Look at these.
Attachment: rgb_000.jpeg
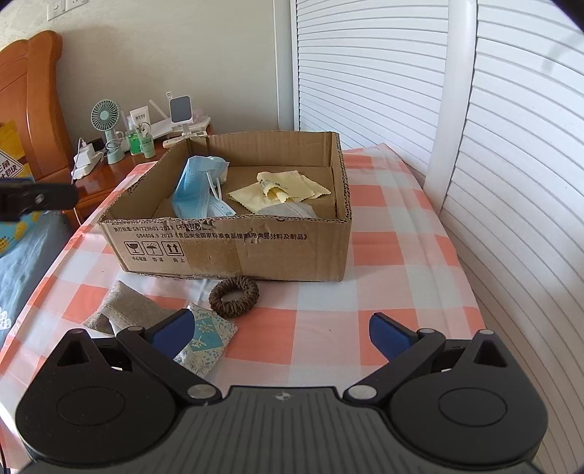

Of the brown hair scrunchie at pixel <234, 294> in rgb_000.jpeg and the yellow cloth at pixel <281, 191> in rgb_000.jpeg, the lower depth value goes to the brown hair scrunchie.
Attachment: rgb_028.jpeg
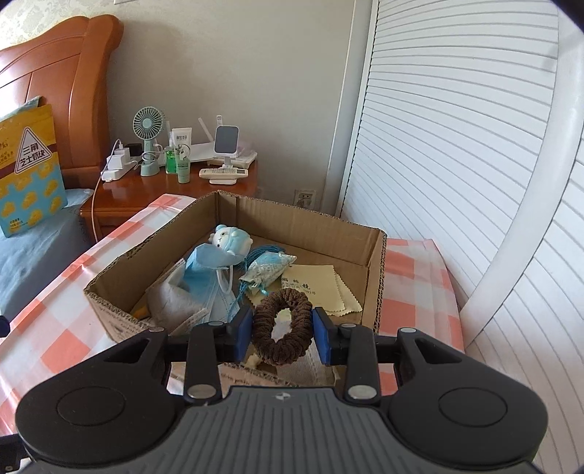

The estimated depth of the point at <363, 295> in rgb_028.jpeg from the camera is 33 cm.
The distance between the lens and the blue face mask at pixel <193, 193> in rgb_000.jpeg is 33 cm.
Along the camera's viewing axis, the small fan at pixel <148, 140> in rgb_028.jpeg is 70 cm out.
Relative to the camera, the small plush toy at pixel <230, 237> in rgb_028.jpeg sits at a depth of 32 cm.
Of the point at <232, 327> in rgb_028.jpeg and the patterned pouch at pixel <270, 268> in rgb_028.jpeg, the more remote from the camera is the patterned pouch at pixel <270, 268> in rgb_028.jpeg.
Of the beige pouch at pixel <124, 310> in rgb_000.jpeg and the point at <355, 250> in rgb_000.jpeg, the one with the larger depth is the point at <355, 250> in rgb_000.jpeg.
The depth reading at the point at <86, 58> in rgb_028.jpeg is 52 cm.
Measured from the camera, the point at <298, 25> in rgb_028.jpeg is 68 cm away.
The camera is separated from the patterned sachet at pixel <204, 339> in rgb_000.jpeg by 20 cm.
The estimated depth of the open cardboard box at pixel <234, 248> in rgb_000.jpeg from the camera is 24 cm.
